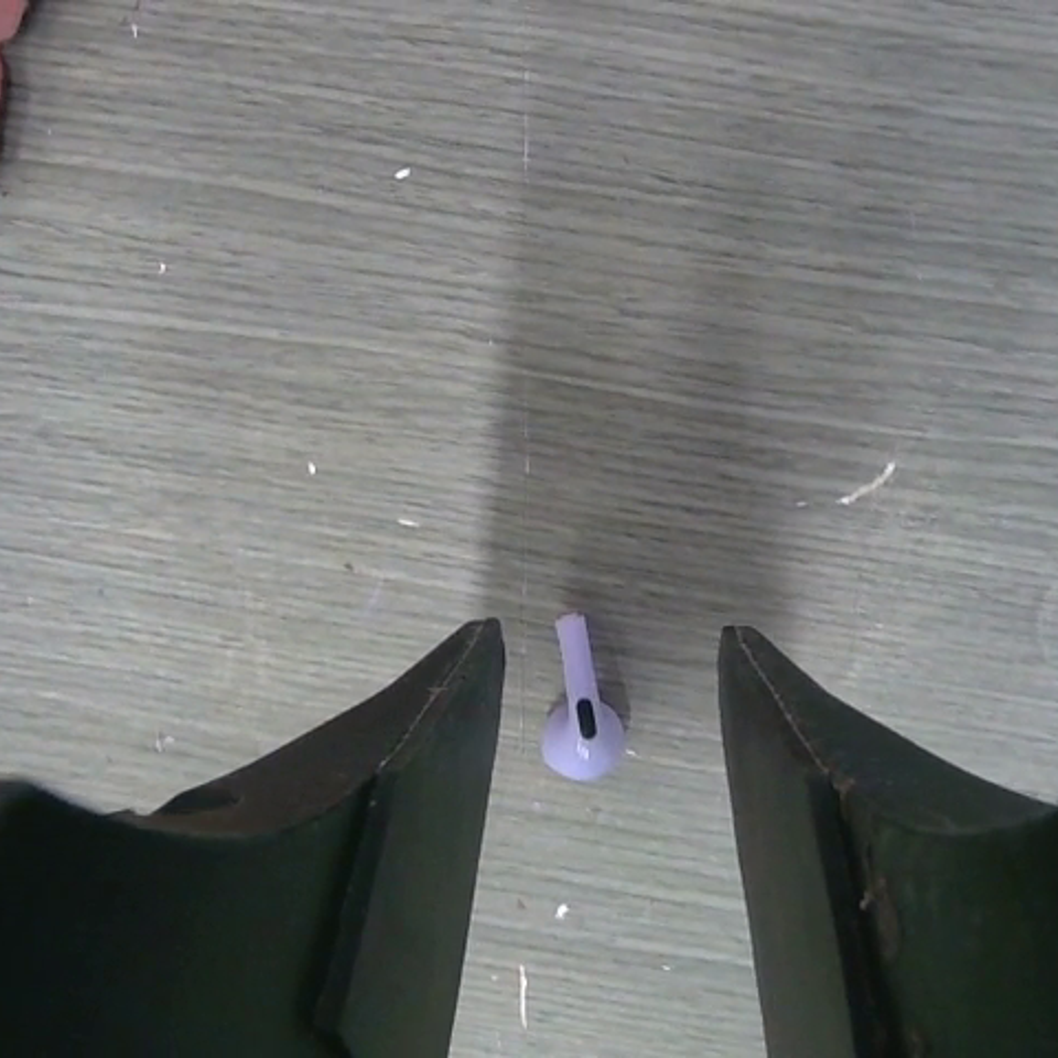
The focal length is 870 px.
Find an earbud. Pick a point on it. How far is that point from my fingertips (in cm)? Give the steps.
Where the fingertips would meet: pixel (608, 642), depth ≈ 14.9 cm
Earbud: pixel (580, 743), depth ≈ 16.3 cm
Ahead = object depth - fingertip depth = 16.3 - 14.9 = 1.4 cm
Right of the fingertips ≈ -0.5 cm
Down from the fingertips ≈ 2.1 cm
Total distance = sqrt(ahead^2 + right^2 + down^2) = sqrt(1.4^2 + (-0.5)^2 + 2.1^2) = 2.6 cm
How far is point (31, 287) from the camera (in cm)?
16.4
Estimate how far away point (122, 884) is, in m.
0.045
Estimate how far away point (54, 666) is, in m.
0.184
